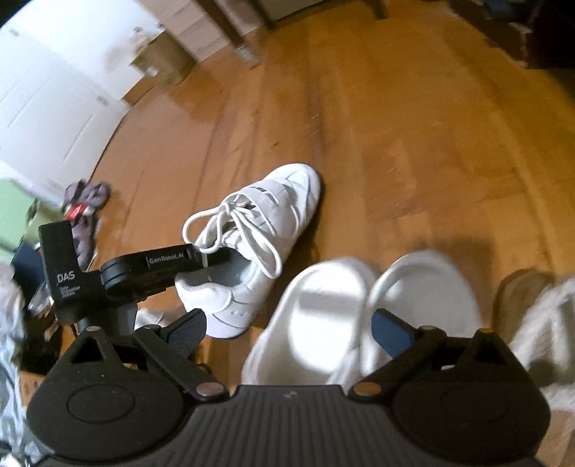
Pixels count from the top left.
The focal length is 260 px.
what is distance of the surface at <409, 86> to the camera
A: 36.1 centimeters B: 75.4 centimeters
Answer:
A
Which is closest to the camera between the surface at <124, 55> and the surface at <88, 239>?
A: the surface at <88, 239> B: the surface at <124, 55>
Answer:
A
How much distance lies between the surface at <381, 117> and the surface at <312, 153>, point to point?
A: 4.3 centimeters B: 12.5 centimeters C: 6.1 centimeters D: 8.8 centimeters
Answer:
B
